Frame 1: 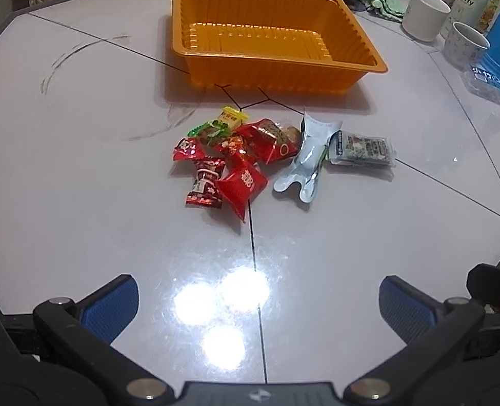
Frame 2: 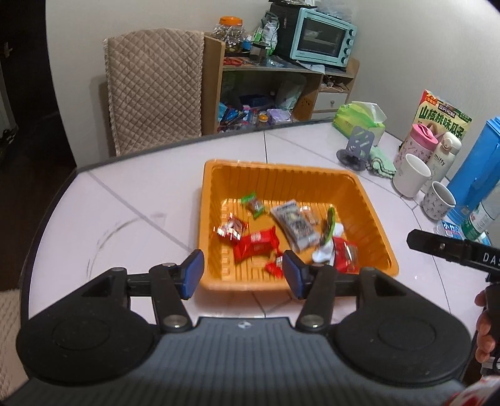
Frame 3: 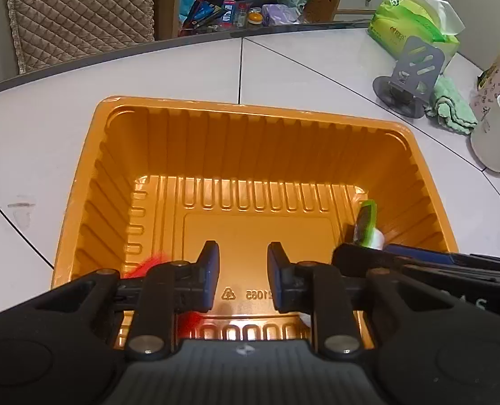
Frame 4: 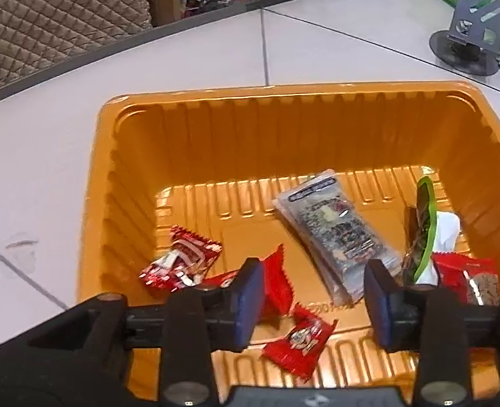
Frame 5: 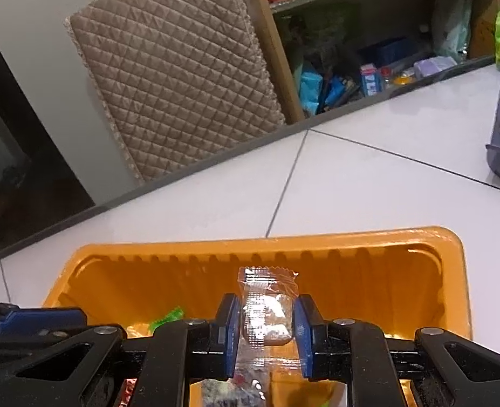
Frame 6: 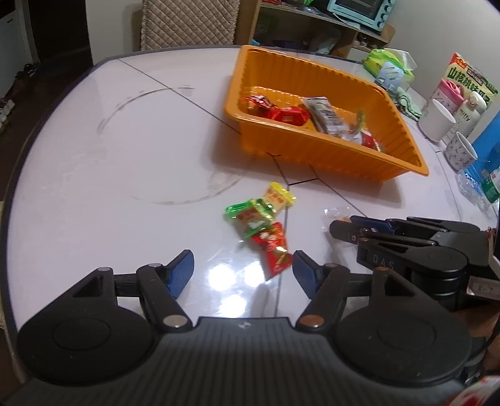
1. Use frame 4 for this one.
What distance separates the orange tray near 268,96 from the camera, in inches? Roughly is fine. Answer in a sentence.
It's roughly 11 inches from the lens.
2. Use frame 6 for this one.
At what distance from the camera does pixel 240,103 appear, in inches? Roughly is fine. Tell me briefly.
Depth: 10 inches.
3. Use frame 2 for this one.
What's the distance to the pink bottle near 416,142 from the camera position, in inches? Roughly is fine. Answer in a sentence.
It's roughly 20 inches from the lens.
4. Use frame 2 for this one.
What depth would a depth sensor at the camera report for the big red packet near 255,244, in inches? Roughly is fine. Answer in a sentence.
It's 13 inches away.
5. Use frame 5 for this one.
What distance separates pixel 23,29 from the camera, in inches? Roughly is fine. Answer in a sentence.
The camera is 40 inches from pixel 23,29.
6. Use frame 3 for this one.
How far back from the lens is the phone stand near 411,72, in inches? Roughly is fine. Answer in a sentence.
Its depth is about 15 inches.
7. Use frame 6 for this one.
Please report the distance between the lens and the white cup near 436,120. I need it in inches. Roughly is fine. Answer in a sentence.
I'd say 15 inches.
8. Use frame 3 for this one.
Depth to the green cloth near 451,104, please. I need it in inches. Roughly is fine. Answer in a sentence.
I'd estimate 16 inches.
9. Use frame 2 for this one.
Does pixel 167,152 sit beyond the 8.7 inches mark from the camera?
yes
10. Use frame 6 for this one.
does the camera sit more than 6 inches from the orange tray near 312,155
yes
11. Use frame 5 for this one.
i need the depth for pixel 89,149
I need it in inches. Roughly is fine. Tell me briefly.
52 inches from the camera.
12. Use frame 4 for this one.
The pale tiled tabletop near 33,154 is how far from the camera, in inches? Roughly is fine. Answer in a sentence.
The camera is 13 inches from the pale tiled tabletop near 33,154.
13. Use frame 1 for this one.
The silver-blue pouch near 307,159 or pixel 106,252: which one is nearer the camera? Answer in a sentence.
The closer one is pixel 106,252.
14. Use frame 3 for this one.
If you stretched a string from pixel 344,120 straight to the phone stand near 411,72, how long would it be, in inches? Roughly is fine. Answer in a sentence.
It's about 8 inches.
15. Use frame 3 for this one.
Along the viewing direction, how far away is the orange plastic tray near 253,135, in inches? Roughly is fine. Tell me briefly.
Estimated at 11 inches.
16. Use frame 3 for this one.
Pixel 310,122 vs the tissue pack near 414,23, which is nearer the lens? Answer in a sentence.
Pixel 310,122 is in front.
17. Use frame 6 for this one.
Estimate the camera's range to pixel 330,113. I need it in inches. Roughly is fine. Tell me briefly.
13 inches or so.
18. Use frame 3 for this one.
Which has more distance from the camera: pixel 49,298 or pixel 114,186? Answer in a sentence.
I think pixel 114,186.
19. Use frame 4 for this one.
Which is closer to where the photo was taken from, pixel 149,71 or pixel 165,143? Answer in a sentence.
Pixel 165,143 is nearer the lens.
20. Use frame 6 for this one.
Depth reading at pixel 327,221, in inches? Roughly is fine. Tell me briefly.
Roughly 10 inches.
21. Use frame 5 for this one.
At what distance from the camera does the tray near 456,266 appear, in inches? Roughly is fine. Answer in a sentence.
It's about 7 inches away.
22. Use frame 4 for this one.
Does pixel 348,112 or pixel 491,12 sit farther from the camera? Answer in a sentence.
Pixel 491,12 is the more distant one.
